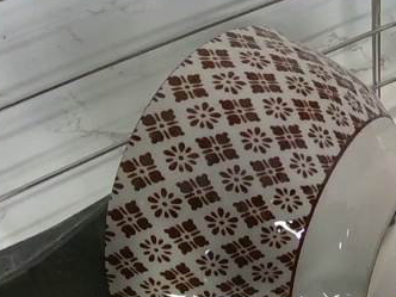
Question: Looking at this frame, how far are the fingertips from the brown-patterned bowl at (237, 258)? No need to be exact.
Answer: 4 centimeters

